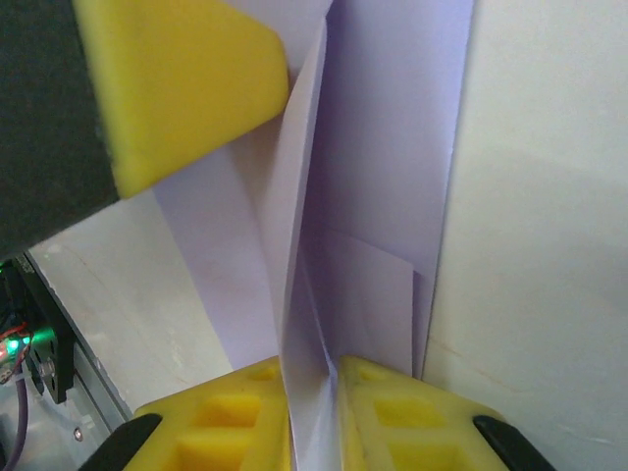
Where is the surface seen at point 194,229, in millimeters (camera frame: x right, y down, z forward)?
(-41, -2, 134)

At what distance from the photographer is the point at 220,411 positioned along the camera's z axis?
0.073m

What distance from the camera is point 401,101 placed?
2.98 inches

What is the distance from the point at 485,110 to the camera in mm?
66

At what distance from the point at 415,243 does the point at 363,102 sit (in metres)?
0.032

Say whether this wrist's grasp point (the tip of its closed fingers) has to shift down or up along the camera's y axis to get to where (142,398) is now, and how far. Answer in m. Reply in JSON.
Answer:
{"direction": "down", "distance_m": 0.048}

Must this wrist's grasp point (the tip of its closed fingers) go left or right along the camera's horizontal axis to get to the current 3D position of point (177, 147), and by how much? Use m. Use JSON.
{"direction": "left", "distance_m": 0.023}

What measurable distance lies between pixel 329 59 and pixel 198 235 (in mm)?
75

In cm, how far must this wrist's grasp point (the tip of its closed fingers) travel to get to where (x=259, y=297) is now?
3.2

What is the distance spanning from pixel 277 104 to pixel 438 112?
0.032m

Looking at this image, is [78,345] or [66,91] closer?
[66,91]

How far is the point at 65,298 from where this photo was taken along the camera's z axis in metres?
0.256

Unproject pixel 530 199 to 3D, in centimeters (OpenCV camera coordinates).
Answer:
(3.6, -0.6, 6.3)

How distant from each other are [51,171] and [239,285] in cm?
7.3

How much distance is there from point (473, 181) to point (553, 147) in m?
0.013

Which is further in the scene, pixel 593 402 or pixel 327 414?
pixel 327 414

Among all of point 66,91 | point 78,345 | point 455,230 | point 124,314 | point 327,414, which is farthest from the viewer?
point 78,345

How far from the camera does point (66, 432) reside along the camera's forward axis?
1.013 feet

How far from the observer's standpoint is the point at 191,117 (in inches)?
2.46

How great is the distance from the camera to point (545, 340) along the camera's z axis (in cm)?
6.5

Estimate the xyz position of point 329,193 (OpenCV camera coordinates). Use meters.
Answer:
(0.004, -0.010, 0.089)

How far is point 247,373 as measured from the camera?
8.0 centimetres

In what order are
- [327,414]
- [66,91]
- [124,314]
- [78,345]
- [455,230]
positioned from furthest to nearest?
[78,345]
[124,314]
[327,414]
[455,230]
[66,91]

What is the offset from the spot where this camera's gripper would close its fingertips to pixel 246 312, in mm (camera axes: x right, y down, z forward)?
(-22, -9, 27)

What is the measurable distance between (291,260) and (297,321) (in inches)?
0.56

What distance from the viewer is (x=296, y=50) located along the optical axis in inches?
3.52

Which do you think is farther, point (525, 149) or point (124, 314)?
point (124, 314)
